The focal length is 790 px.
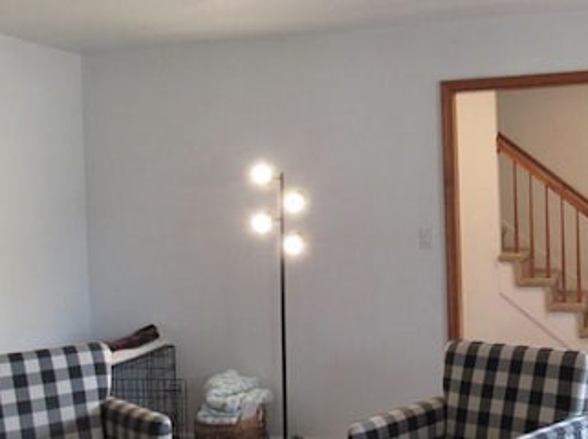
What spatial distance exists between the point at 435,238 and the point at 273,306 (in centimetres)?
104

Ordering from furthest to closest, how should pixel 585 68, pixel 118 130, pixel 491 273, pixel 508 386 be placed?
pixel 491 273 > pixel 118 130 > pixel 585 68 > pixel 508 386

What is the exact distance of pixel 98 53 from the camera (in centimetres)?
505

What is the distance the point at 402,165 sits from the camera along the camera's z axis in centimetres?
437

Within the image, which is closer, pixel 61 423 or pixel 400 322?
pixel 61 423

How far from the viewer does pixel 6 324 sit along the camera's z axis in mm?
4497

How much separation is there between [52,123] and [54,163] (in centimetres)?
23

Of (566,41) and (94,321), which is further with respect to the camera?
(94,321)

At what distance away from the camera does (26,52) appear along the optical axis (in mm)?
4689

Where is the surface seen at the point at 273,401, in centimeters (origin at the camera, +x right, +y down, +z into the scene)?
(-11, 106, 469)

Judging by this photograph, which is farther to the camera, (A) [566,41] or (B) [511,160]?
(B) [511,160]

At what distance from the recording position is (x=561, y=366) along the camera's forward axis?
2.77 metres

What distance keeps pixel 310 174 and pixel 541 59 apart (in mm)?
1433

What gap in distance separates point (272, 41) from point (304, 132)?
1.86 ft

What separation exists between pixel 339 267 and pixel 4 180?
6.10ft

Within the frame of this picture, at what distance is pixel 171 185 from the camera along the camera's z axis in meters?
4.92

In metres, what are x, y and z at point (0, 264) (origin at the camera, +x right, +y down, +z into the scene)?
(-1.53, 0.24, 4.46)

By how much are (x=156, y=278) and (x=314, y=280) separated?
3.32ft

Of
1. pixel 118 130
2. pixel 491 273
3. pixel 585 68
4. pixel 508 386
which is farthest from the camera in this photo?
pixel 491 273

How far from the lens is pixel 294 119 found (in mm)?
4605

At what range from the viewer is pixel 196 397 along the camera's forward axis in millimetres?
4866

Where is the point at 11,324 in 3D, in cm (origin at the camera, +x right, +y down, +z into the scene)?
(-150, 57, 453)

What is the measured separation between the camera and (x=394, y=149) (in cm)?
439
